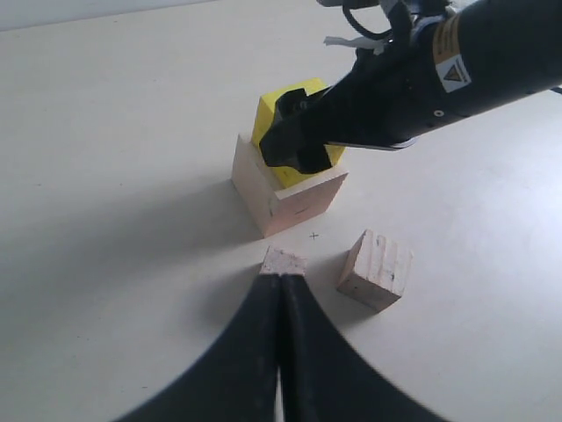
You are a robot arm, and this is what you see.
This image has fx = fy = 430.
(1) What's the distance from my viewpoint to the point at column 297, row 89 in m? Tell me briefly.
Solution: Close to 0.340 metres.
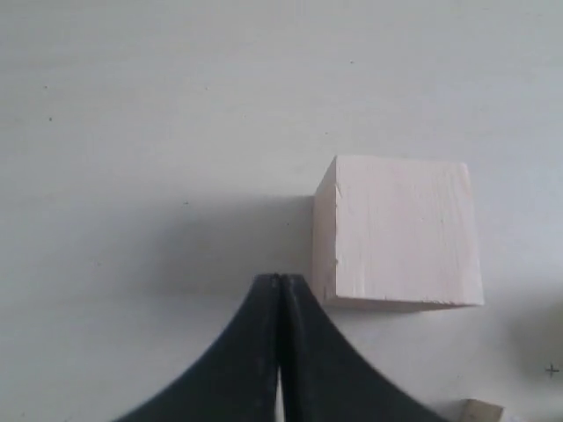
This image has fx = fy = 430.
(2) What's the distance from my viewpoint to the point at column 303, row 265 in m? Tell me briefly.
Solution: Close to 0.307 metres.
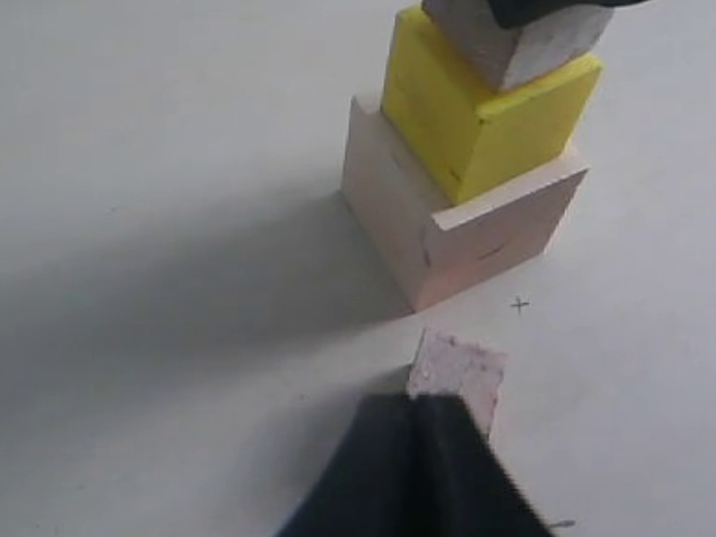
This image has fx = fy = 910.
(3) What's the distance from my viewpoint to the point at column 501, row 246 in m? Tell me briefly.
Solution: Close to 0.426 metres.
